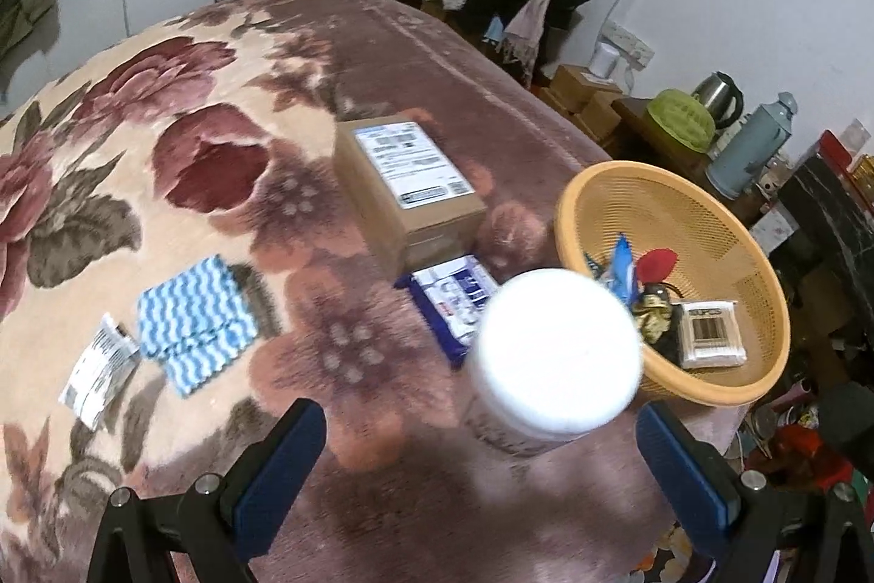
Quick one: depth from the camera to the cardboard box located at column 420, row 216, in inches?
12.2 in.
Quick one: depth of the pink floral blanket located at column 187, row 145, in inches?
13.9 in.
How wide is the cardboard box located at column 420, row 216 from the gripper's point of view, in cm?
Around 10.9 cm, I'd say.
